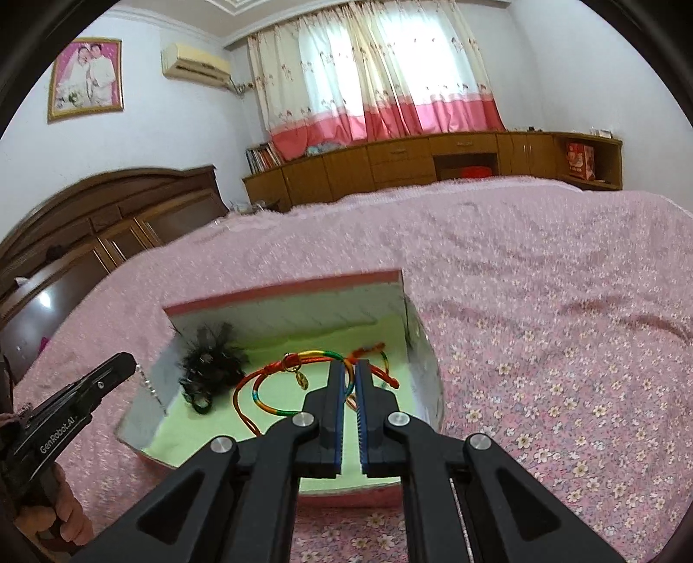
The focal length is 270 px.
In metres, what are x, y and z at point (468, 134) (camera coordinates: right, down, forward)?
(0.982, -1.353, 1.681)

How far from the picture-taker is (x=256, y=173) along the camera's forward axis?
2.244m

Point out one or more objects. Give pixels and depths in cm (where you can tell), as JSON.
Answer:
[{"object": "rainbow cord bracelet", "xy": [277, 386]}, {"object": "pink flowered bedspread", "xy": [542, 347], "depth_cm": 18.3}, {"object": "dark wooden headboard", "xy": [108, 217]}]

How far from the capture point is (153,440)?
0.195 m

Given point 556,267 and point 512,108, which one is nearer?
point 556,267

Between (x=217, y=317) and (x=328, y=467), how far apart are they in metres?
0.235

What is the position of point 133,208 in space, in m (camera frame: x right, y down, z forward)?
(-1.121, -0.481, 0.991)

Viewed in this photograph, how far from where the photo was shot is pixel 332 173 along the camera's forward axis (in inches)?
79.34

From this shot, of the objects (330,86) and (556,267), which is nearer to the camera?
(556,267)

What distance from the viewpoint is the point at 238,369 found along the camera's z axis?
250 mm

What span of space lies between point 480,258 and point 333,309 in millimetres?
227

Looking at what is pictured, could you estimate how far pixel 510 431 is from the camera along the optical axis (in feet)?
0.459

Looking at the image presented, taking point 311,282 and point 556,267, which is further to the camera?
point 556,267

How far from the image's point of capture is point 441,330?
0.828 ft

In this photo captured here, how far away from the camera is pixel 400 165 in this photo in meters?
1.912

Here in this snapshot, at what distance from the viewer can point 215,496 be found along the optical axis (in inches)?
1.76

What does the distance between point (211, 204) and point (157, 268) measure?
1126 mm

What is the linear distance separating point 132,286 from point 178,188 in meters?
1.085
